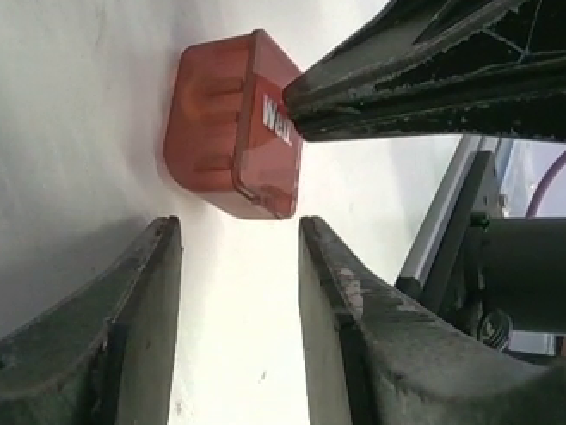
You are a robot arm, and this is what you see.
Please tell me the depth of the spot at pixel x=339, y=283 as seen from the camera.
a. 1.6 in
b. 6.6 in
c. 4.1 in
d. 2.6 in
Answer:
c.
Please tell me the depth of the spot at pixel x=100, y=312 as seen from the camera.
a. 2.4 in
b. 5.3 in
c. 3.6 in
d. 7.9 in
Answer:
c.
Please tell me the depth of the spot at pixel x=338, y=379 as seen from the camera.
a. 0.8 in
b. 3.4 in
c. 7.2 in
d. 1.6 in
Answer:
b.
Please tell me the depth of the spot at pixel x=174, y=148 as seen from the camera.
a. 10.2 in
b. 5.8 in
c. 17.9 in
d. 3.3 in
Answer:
b.
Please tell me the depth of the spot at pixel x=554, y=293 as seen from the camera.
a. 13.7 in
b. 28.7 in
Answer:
a.
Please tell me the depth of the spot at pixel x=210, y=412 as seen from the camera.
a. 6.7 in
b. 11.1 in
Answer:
a.
